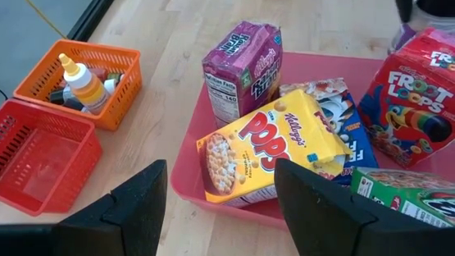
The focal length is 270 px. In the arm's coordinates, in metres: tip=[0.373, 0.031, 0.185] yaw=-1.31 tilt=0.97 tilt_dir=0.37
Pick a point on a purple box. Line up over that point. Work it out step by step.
Purple box: at (243, 64)
Spot straight below the gripper: (234, 249)
Error right in the picture ≈ 0.022 m
Error up in the picture ≈ 0.122 m
Picture right, in the arm's axes = (cos(yaw), sin(yaw)) = (cos(-1.31), sin(-1.31)) = (0.258, -0.966)
Picture up, in the arm's axes = (-sin(yaw), cos(yaw)) = (0.966, 0.258)
Move = error right · picture right + error up · picture up = 0.022 · (0.258, -0.966) + 0.122 · (0.966, 0.258) = (0.124, 0.010) m
Goal = tip + move = (0.373, 0.031) + (0.124, 0.010) = (0.497, 0.041) m
Distance to move = √(0.124² + 0.010²) = 0.124 m
Lined up to begin with (within 0.02 m)? 0.124 ≥ 0.02, so no
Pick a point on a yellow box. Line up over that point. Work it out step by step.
Yellow box: at (284, 130)
Spot straight below the gripper: (234, 249)
Error right in the picture ≈ 0.053 m
Error up in the picture ≈ 0.080 m
Picture right, in the arm's axes = (cos(yaw), sin(yaw)) = (cos(-1.31), sin(-1.31)) = (0.258, -0.966)
Picture up, in the arm's axes = (-sin(yaw), cos(yaw)) = (0.966, 0.258)
Move = error right · picture right + error up · picture up = 0.053 · (0.258, -0.966) + 0.080 · (0.966, 0.258) = (0.091, -0.031) m
Goal = tip + move = (0.373, 0.031) + (0.091, -0.031) = (0.464, 0.000) m
Distance to move = √(0.091² + (-0.031)²) = 0.096 m
Lined up to begin with (within 0.02 m)? 0.096 ≥ 0.02, so no
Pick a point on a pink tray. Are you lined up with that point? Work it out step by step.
Pink tray: at (304, 66)
Spot straight below the gripper: (234, 249)
Error right in the picture ≈ 0.098 m
Error up in the picture ≈ 0.181 m
Picture right, in the arm's axes = (cos(yaw), sin(yaw)) = (cos(-1.31), sin(-1.31)) = (0.258, -0.966)
Picture up, in the arm's axes = (-sin(yaw), cos(yaw)) = (0.966, 0.258)
Move = error right · picture right + error up · picture up = 0.098 · (0.258, -0.966) + 0.181 · (0.966, 0.258) = (0.200, -0.048) m
Goal = tip + move = (0.373, 0.031) + (0.200, -0.048) = (0.573, -0.017) m
Distance to move = √(0.200² + (-0.048)²) = 0.206 m
Lined up (within 0.02 m)? 0.206 ≥ 0.02, so no
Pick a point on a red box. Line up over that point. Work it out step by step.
Red box: at (407, 106)
Spot straight below the gripper: (234, 249)
Error right in the picture ≈ 0.157 m
Error up in the picture ≈ 0.094 m
Picture right, in the arm's axes = (cos(yaw), sin(yaw)) = (cos(-1.31), sin(-1.31)) = (0.258, -0.966)
Picture up, in the arm's axes = (-sin(yaw), cos(yaw)) = (0.966, 0.258)
Move = error right · picture right + error up · picture up = 0.157 · (0.258, -0.966) + 0.094 · (0.966, 0.258) = (0.131, -0.127) m
Goal = tip + move = (0.373, 0.031) + (0.131, -0.127) = (0.504, -0.096) m
Distance to move = √(0.131² + (-0.127)²) = 0.182 m
Lined up to begin with (within 0.02 m)? 0.182 ≥ 0.02, so no
